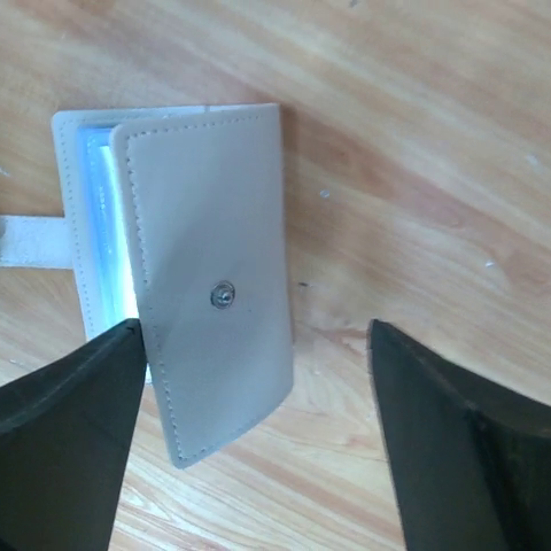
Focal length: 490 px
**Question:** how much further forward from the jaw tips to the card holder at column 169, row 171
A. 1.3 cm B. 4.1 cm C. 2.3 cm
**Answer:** C.

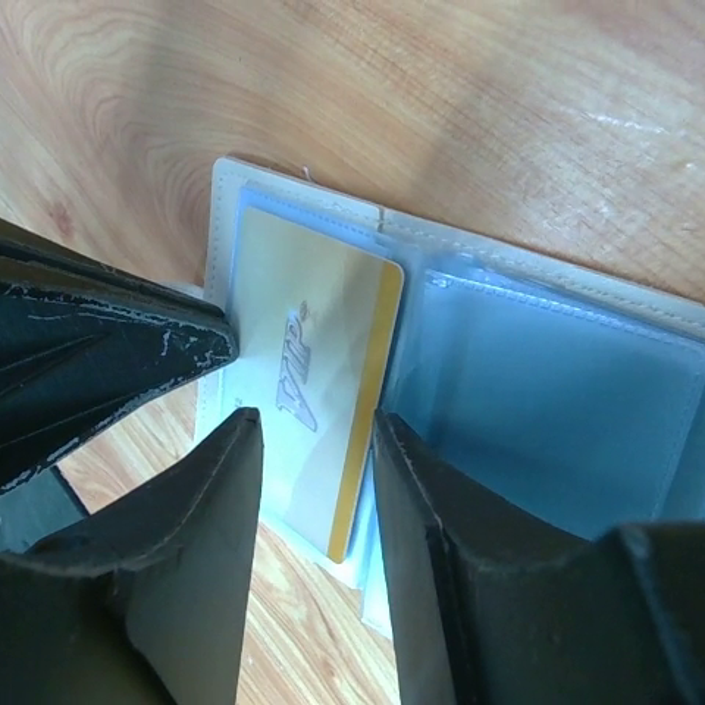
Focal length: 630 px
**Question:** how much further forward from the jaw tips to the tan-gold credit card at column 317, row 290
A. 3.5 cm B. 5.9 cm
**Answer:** A.

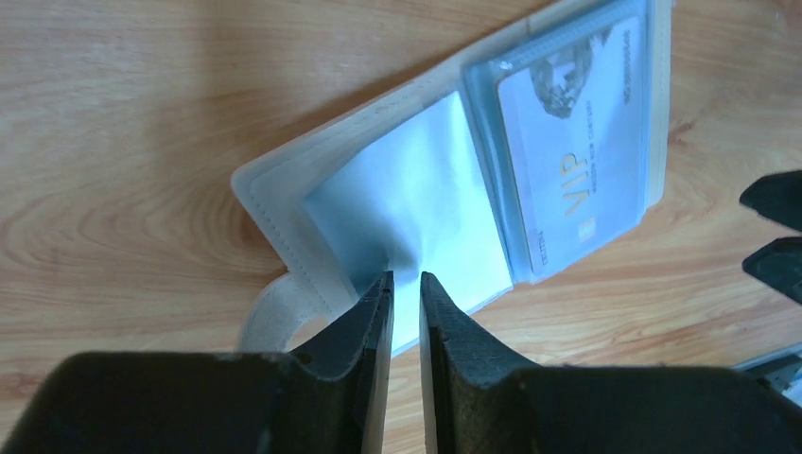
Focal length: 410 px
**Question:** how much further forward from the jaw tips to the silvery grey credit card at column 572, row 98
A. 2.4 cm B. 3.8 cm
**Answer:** B.

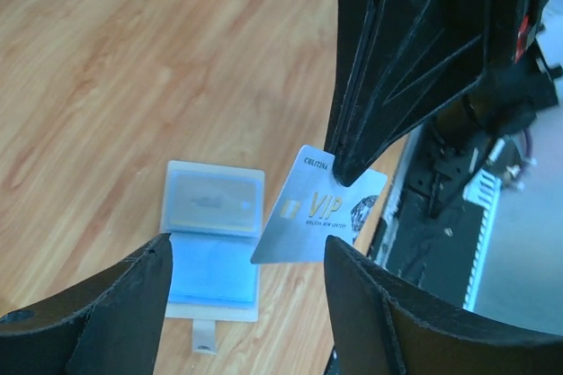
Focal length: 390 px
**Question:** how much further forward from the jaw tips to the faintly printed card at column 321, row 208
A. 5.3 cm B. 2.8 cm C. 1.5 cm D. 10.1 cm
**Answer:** B.

